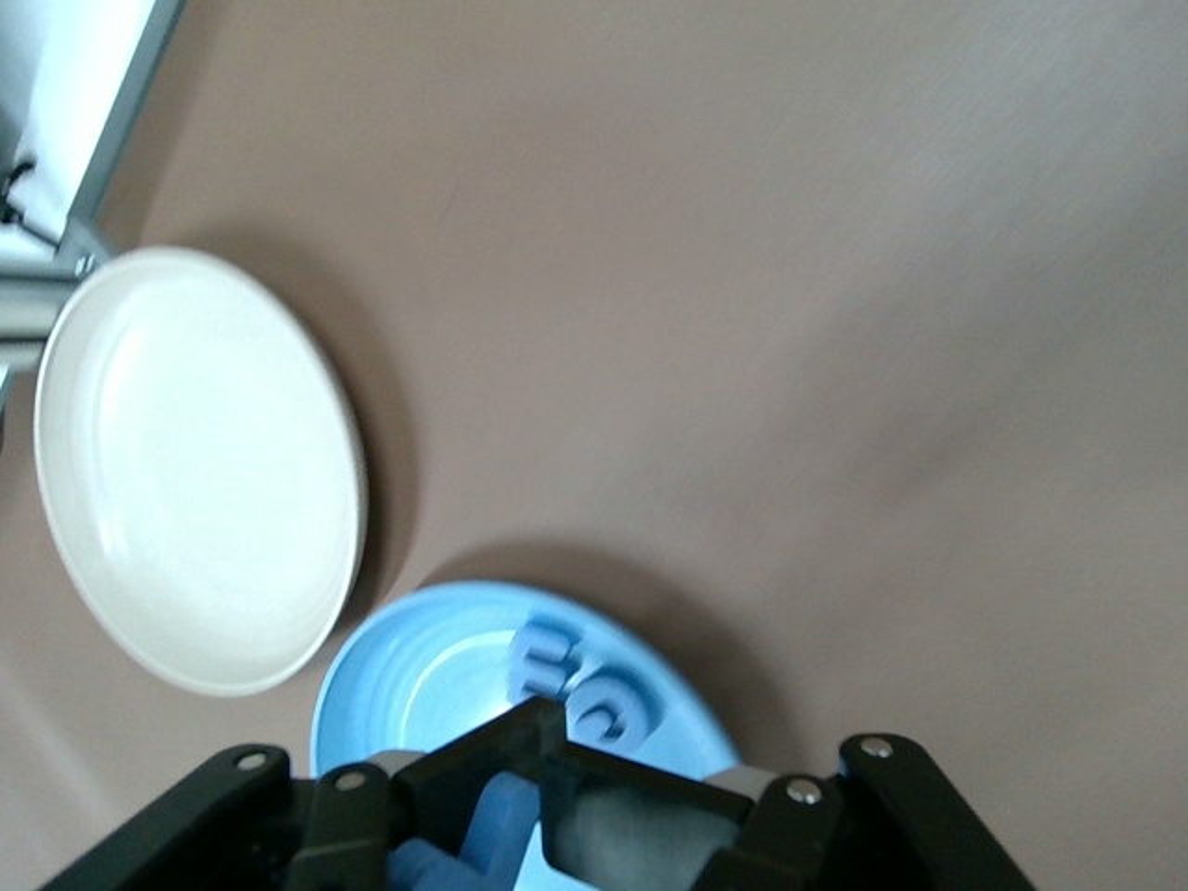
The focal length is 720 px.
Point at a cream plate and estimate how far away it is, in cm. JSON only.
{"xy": [199, 455], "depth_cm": 33.8}
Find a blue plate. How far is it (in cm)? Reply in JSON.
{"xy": [448, 658], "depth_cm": 29.6}
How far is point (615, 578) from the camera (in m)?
0.270
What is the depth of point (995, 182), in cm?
20.5
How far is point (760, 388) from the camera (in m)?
0.239
